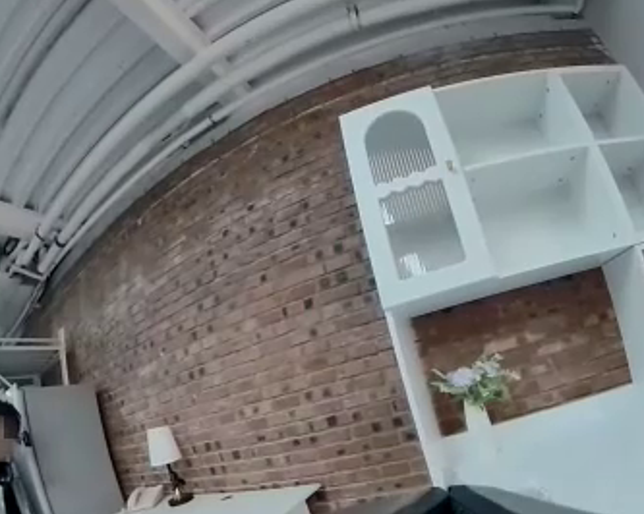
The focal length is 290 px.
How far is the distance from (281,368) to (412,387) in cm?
69.1

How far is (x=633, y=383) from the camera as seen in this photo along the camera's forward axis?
1.695 feet

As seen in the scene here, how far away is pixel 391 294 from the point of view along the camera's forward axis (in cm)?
74.5

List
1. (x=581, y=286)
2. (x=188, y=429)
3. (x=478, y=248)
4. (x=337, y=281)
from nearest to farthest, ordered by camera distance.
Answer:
(x=478, y=248), (x=581, y=286), (x=337, y=281), (x=188, y=429)

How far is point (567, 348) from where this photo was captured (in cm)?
72.5

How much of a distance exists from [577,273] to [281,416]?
132.4cm

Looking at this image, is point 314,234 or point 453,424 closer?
point 453,424

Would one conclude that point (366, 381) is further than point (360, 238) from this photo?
No

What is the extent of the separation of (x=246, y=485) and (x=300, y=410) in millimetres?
515

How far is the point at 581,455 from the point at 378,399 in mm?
733

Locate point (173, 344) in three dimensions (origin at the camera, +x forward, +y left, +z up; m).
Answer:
(1.562, 0.808, -0.413)

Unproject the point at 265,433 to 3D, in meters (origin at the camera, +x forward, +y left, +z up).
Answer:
(1.182, 0.293, -0.739)

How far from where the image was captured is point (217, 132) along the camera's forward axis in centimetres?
183.4

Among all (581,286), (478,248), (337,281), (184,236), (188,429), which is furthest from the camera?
(184,236)

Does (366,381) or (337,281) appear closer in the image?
(366,381)

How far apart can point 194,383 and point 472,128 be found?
168.3 cm

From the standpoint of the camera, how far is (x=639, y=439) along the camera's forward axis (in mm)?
325

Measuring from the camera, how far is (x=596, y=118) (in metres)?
0.86

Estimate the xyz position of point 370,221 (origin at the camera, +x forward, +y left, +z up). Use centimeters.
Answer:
(83.4, -12.9, 10.1)

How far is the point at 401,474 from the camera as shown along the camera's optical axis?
876 millimetres

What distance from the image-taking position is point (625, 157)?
653mm

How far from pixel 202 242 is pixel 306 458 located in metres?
1.17

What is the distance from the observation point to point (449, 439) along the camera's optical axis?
0.77 metres
